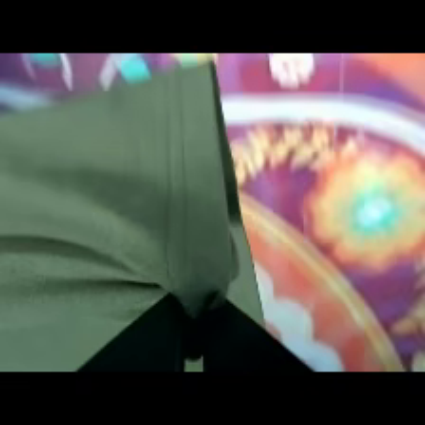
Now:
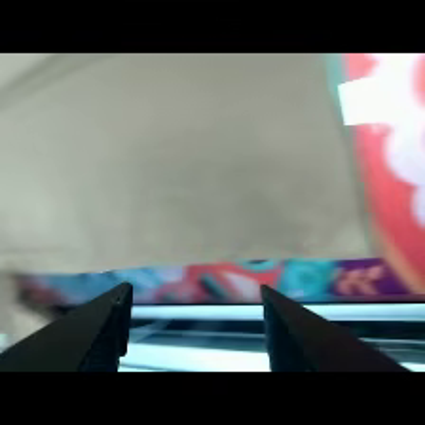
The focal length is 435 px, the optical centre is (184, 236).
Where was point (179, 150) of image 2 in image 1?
out of view
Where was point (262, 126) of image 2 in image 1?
out of view
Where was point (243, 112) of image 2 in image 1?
out of view
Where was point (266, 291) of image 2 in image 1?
on the gripper
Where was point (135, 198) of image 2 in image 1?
out of view
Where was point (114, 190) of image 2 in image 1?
out of view
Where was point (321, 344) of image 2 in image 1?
on the gripper
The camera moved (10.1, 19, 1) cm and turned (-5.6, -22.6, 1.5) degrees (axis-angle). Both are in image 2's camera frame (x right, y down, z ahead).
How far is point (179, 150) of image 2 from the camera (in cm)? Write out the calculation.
In image 1: out of view, so can't triangulate
Depth by eye ≈ 32.4 cm
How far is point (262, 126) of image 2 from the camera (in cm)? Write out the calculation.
In image 1: out of view, so can't triangulate
Depth by eye ≈ 28.1 cm
